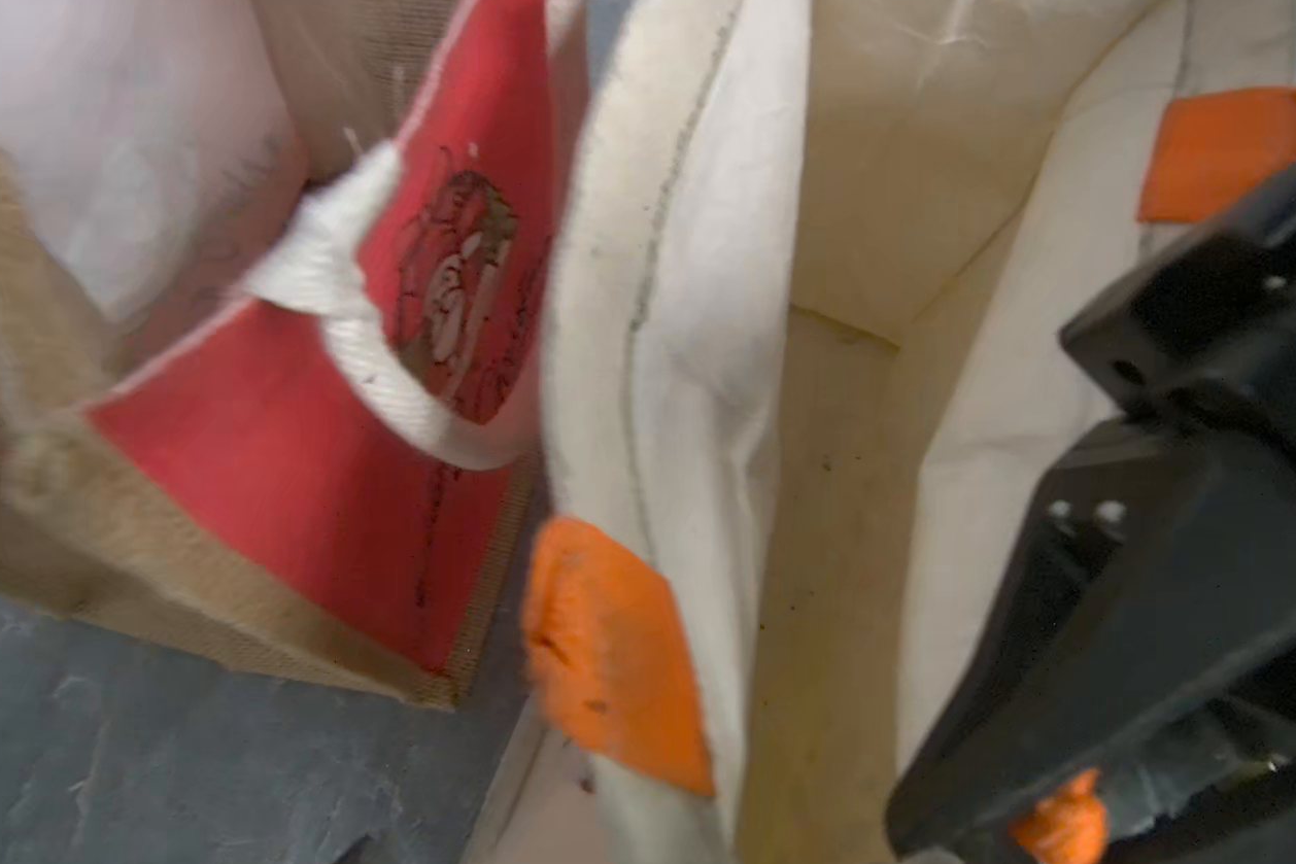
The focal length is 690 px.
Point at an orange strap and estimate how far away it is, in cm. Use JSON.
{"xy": [602, 619], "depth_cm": 10.7}
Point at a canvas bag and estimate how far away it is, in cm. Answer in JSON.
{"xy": [917, 39], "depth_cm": 24.0}
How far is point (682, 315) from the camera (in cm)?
16.6
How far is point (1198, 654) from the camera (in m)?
0.092
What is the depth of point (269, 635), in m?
0.158
